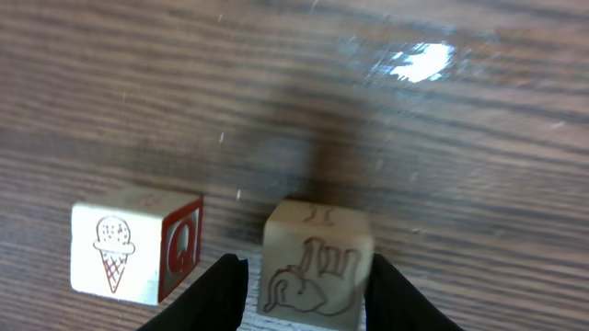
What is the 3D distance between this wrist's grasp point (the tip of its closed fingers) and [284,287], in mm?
11

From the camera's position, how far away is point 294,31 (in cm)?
10.6

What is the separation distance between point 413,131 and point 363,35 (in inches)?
1.49

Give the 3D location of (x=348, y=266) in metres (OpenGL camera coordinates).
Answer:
(0.014, -0.027, -0.082)

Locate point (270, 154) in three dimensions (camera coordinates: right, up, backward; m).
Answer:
(-0.010, 0.004, -0.112)

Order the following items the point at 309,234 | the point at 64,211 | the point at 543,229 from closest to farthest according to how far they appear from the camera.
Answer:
1. the point at 309,234
2. the point at 543,229
3. the point at 64,211

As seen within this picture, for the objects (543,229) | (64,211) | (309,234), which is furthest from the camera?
(64,211)

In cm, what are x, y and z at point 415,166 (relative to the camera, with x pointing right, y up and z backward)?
(4.3, 0.0, -10.6)

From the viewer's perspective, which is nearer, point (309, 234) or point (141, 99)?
point (309, 234)

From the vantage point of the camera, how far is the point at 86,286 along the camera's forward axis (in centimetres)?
9.4

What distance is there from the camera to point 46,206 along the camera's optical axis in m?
0.127

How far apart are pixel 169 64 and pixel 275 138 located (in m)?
0.049

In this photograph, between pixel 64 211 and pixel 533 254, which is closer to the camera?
pixel 533 254

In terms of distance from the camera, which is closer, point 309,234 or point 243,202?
point 309,234

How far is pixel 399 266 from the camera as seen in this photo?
4.37 inches

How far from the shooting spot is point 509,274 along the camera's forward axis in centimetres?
10.6

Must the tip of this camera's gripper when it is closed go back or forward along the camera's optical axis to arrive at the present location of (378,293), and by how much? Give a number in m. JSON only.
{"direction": "back", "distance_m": 0.025}

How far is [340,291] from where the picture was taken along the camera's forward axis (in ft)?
0.269

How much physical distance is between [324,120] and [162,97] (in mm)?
63

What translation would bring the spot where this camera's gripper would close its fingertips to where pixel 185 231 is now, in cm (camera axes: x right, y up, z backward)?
(-3.8, 1.1, -1.0)

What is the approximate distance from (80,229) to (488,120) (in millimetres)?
138

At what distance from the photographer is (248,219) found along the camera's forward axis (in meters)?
0.116

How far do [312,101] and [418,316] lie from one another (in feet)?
0.244

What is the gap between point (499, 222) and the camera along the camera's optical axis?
0.343 feet

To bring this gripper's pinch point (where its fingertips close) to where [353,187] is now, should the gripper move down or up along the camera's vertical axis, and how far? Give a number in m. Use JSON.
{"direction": "up", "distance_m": 0.026}

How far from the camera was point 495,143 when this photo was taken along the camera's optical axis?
102mm
